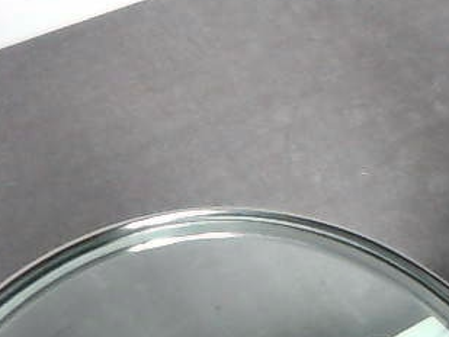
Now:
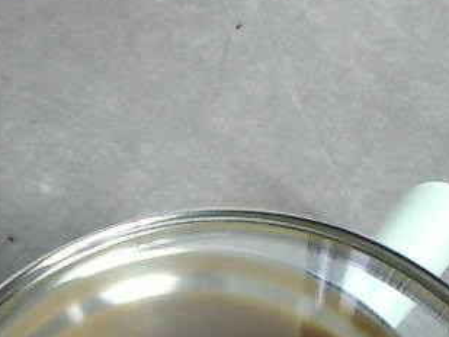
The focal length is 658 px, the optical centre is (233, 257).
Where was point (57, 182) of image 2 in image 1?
out of view
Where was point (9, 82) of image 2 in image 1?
out of view
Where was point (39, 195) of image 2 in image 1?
out of view
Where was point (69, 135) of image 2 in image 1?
out of view
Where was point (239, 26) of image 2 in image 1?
out of view
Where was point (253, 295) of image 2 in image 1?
out of view
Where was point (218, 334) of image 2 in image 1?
out of view
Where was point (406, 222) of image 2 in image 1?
out of view
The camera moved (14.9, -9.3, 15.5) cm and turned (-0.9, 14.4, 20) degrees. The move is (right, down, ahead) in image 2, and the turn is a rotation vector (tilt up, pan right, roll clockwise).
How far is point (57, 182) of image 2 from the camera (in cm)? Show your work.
Match in image 1: out of view, so can't triangulate
Depth: about 39.2 cm
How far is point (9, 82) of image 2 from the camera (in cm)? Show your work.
Match in image 1: out of view, so can't triangulate
Depth: about 42.5 cm
